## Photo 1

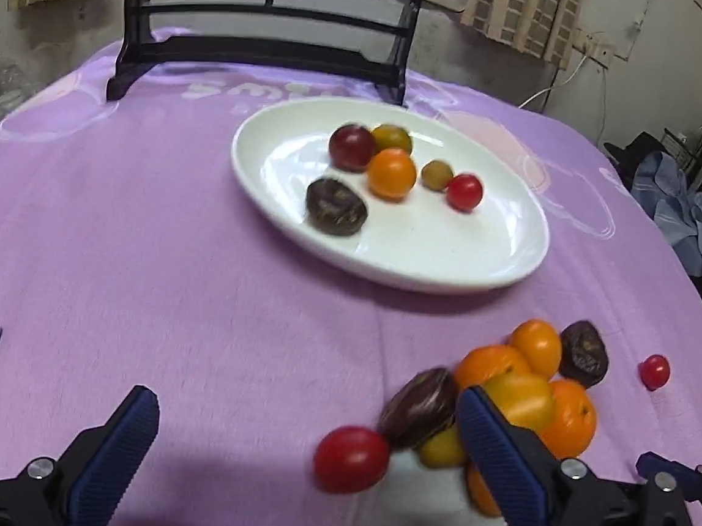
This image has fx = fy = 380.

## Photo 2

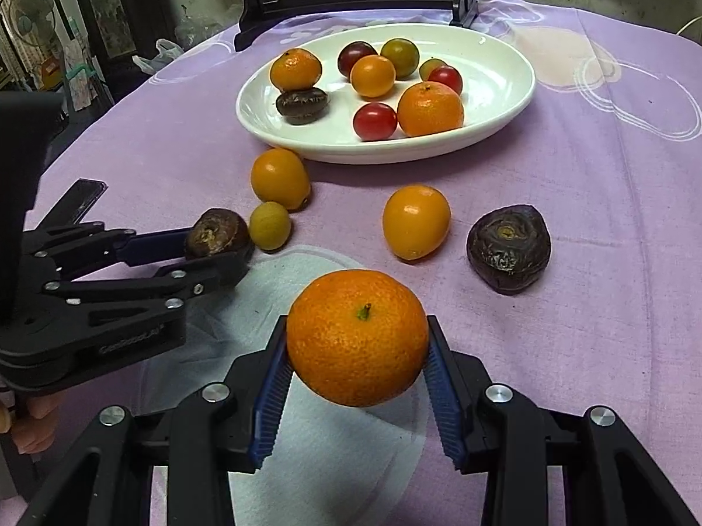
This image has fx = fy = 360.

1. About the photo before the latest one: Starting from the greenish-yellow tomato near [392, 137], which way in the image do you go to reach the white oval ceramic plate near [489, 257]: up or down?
Down.
